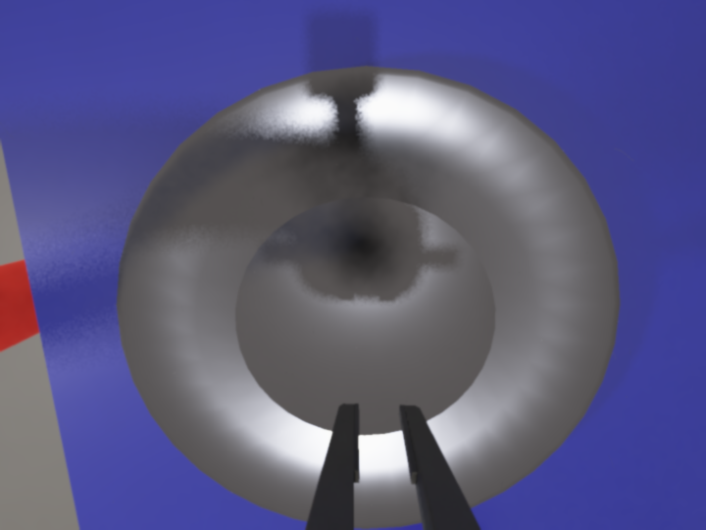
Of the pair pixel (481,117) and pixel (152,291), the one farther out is pixel (152,291).
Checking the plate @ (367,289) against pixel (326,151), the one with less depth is pixel (326,151).
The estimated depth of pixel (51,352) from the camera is 0.20 m.
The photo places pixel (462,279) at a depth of 0.18 m.
